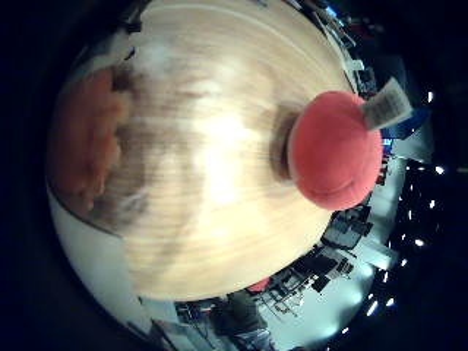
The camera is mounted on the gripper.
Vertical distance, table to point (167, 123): 0.000 metres.
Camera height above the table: 0.088 metres.
